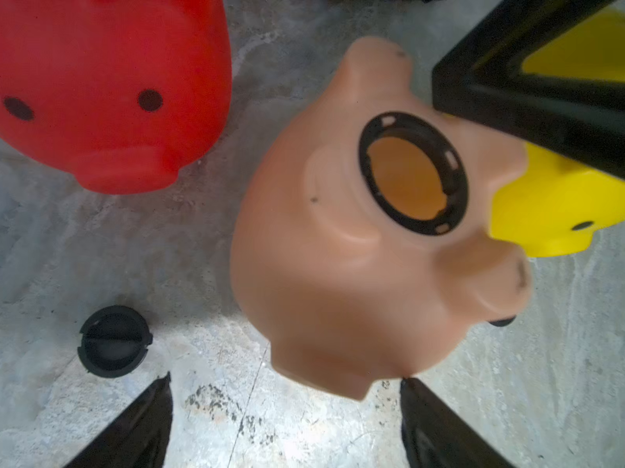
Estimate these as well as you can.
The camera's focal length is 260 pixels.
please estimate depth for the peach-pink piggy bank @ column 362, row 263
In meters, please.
The depth is 0.077 m.
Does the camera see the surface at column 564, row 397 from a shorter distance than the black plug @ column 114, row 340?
no
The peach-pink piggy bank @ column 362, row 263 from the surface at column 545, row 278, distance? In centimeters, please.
Around 23.7 cm, point to point.
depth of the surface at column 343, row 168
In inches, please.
It's 3.0 in away.
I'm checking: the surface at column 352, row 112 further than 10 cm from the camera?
no
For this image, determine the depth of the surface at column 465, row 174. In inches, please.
About 3.6 in.
